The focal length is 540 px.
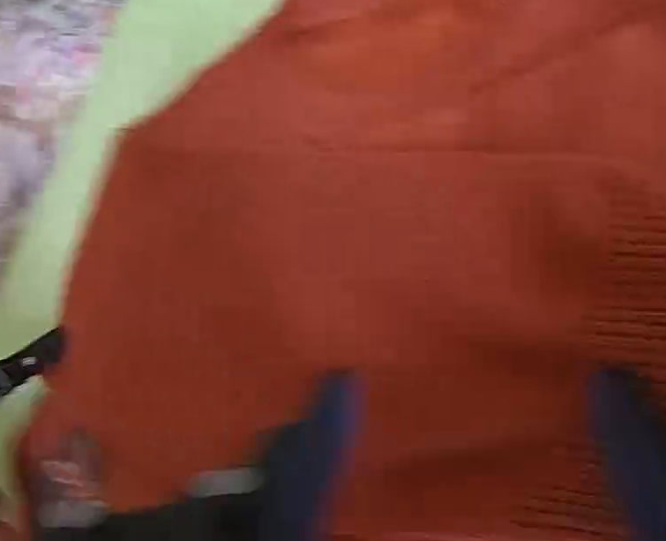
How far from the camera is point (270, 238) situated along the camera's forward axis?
23.8 cm

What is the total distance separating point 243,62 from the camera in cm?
33.0

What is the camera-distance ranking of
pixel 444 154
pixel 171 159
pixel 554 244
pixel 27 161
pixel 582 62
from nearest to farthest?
pixel 554 244
pixel 582 62
pixel 444 154
pixel 171 159
pixel 27 161

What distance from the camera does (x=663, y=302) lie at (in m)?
0.11

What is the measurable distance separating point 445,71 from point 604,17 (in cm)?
7.4

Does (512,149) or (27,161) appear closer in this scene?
(512,149)

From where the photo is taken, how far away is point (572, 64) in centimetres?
17.3

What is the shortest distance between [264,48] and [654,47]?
237 mm

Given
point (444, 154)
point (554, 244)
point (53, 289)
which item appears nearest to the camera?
point (554, 244)

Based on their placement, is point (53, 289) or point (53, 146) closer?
point (53, 289)

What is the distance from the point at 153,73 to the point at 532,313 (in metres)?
0.44

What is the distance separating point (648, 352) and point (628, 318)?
1.1 centimetres

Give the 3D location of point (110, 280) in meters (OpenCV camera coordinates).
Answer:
(-0.137, 0.007, 0.312)

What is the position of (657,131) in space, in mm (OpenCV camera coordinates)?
(92, -40, 132)

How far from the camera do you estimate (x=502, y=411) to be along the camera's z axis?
0.14 metres

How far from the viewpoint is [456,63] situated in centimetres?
21.8

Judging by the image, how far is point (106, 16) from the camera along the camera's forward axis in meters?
0.64

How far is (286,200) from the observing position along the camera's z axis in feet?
0.80

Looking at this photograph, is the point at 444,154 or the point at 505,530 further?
the point at 444,154

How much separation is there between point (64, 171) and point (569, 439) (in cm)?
61.1

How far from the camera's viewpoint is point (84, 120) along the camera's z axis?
57.8 centimetres

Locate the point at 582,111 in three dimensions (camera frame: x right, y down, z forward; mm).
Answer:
(81, -53, 160)

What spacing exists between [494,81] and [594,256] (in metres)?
0.10
